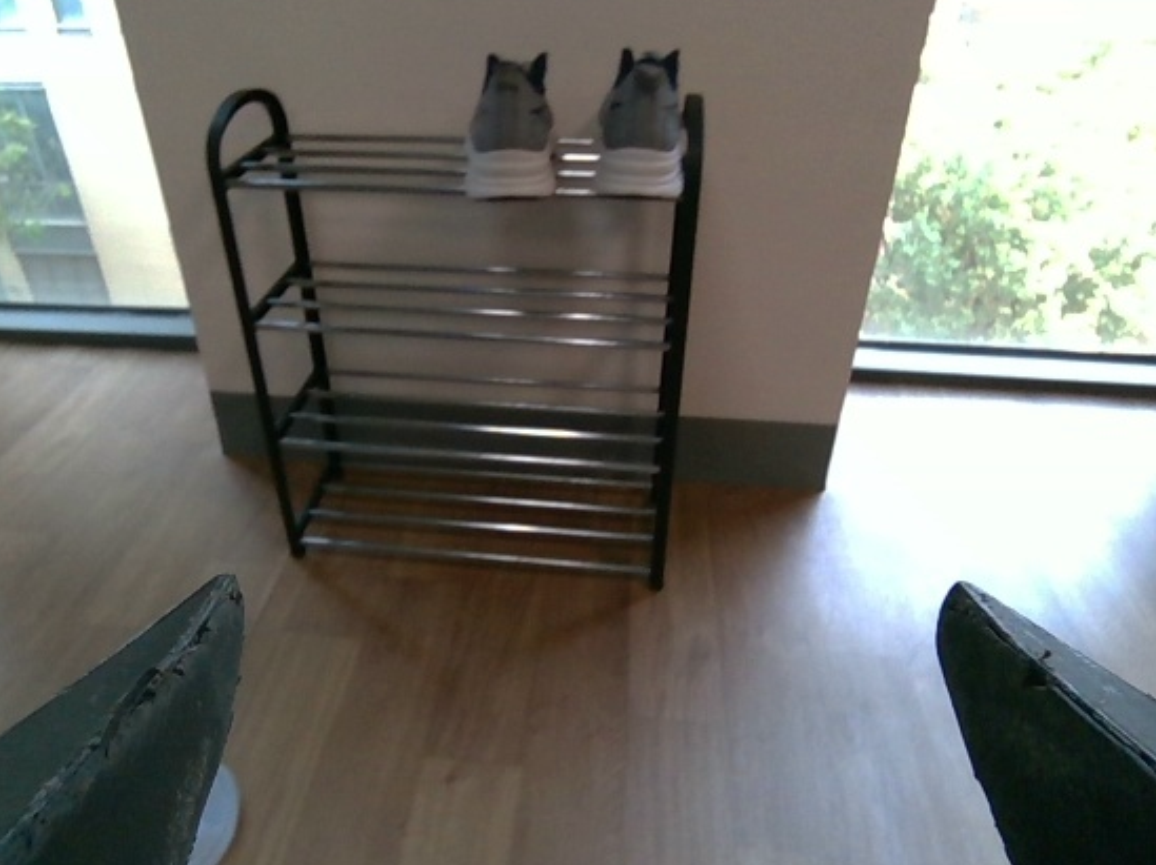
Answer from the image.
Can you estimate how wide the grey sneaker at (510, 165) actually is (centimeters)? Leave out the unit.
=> 7.8
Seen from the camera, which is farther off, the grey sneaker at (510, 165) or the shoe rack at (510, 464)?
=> shoe rack
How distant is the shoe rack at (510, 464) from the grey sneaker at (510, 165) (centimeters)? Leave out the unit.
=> 55.1
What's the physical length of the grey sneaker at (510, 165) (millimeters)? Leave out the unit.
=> 125
